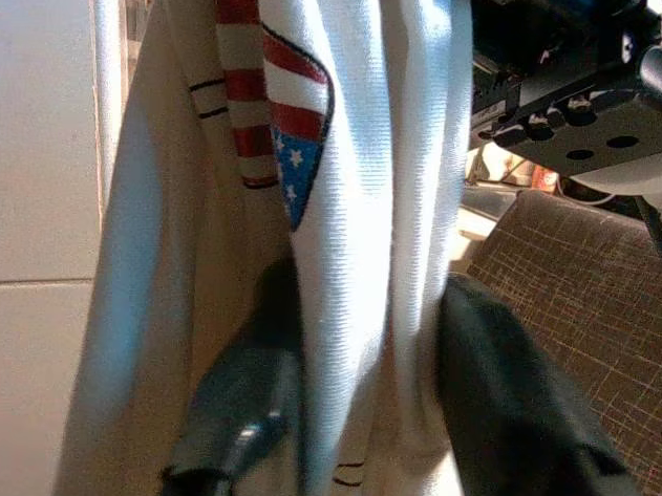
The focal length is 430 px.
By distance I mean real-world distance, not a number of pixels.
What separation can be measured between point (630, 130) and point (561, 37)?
26mm

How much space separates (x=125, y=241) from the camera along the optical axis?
0.280 feet

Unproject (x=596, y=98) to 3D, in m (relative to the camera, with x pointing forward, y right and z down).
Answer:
(0.088, 0.055, -0.031)

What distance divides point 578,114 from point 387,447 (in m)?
0.082

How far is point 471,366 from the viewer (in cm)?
6.7

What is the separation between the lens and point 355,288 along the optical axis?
0.065 meters

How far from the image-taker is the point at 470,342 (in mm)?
70

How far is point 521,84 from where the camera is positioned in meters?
0.103

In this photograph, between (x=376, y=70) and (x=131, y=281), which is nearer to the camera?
(x=376, y=70)

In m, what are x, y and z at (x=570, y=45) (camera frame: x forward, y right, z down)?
(0.092, 0.052, -0.044)

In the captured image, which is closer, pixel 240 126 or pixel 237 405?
pixel 237 405

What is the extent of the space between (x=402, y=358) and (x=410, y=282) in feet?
0.047

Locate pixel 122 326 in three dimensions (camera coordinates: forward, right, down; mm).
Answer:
(84, -41, 15)

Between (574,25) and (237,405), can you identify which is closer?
(237,405)

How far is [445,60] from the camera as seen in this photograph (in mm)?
70

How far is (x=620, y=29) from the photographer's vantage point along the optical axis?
3.29 inches

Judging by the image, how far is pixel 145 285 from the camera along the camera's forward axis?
3.38 inches

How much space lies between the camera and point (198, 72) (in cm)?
8.0

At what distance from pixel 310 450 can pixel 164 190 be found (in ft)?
0.185

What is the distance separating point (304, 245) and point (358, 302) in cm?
1.2
